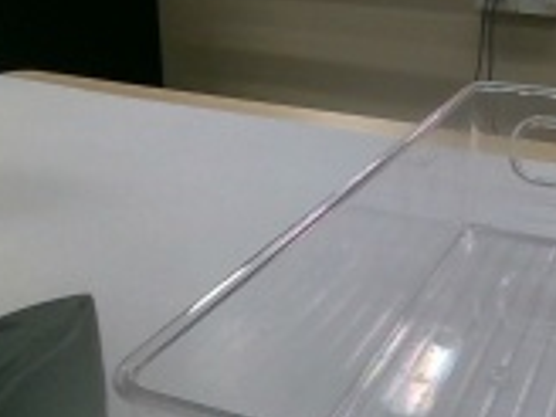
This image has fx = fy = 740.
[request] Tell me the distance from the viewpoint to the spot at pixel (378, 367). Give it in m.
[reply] 0.258 m or so.
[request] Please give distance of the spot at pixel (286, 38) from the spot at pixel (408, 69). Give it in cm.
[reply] Looks like 29.2 cm.
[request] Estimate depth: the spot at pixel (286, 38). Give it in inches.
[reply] Close to 67.2 in.
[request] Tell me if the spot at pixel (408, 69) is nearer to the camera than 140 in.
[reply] yes
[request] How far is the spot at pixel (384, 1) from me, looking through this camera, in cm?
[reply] 157.1 cm, roughly.
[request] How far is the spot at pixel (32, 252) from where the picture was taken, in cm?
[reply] Close to 36.2 cm.
